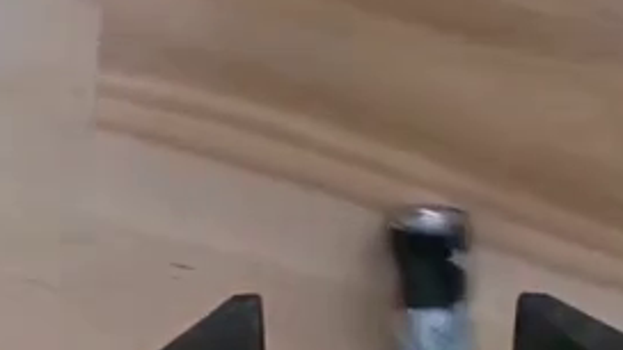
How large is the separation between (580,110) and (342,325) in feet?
0.188

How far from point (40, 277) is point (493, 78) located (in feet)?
0.304

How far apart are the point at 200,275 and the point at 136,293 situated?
1.4 centimetres

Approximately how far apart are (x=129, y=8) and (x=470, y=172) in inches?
2.53

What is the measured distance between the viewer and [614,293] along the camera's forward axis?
0.424 ft

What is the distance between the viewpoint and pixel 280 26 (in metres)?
0.124

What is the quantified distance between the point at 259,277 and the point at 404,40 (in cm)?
5.1

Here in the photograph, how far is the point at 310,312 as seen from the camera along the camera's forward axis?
0.138 meters

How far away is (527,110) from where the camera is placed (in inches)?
4.83

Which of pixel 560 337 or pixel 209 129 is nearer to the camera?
pixel 560 337

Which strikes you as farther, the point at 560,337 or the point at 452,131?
the point at 452,131

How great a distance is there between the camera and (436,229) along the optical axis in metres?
0.125

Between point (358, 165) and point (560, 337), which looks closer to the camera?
point (560, 337)

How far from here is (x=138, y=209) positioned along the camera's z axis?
0.137 m

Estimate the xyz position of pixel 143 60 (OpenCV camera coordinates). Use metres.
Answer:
(-0.029, -0.020, 0.129)

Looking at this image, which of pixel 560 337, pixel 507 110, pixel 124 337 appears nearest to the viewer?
pixel 560 337

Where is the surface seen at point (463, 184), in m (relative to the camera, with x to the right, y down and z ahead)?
(0.026, 0.002, 0.128)

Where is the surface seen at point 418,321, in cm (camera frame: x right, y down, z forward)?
(1.8, 2.5, 12.7)

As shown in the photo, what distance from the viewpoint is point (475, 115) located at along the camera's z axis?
124 millimetres

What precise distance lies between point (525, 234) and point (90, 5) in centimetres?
8.5

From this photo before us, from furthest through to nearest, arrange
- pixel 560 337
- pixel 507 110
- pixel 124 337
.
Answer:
pixel 124 337 > pixel 507 110 > pixel 560 337

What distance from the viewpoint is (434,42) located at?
12.2cm

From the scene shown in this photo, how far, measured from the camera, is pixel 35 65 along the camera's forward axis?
5.21 inches
